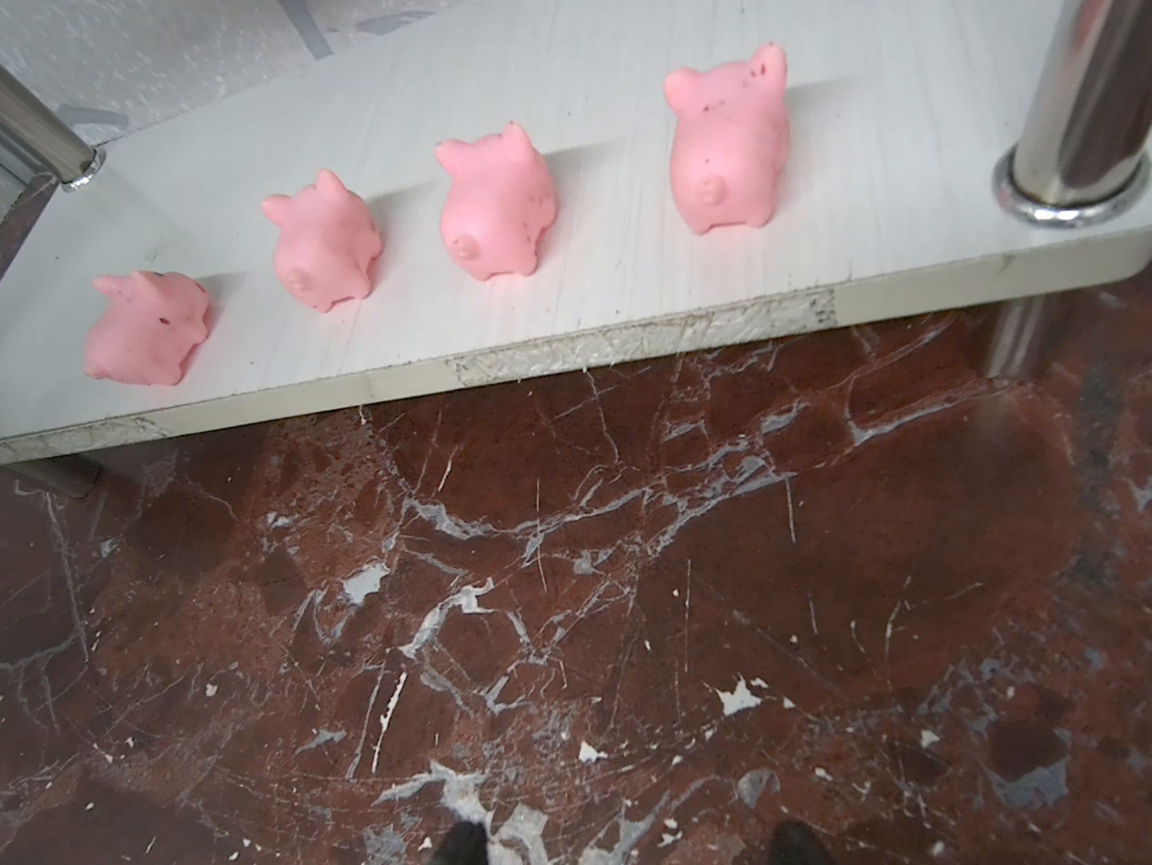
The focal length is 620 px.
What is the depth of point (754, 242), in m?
0.172
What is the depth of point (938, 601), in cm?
18.0
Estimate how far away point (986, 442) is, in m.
0.195
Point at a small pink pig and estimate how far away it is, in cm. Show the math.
Pixel: (731, 135)
Edges: (673, 142), (788, 135)
Apparent size = √((788 - 673)² + (142 - 135)²) = 115 px
Real size ≈ 3.0 cm
Depth = focal length × real size / apparent size = 620 × 3.0 / 115 = 16.2 cm
